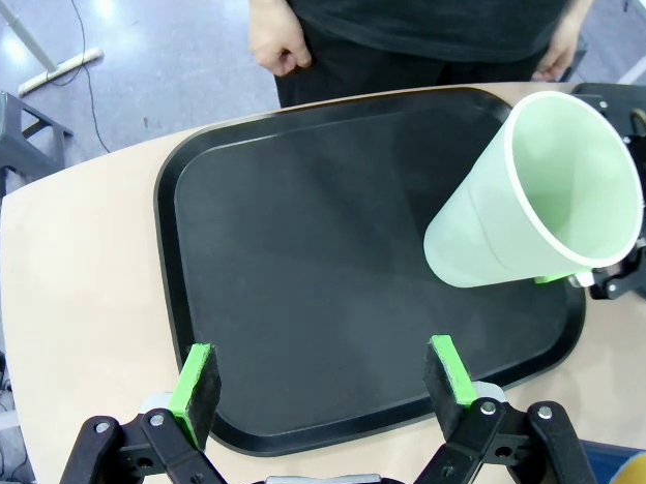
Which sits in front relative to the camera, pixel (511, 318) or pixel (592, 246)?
pixel (592, 246)

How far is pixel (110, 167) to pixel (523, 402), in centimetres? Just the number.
42.4

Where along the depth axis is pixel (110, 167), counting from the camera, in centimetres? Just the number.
30.1

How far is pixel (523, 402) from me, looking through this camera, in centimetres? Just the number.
27.1

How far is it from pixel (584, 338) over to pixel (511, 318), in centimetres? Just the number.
9.3

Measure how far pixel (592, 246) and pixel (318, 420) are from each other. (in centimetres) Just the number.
21.9

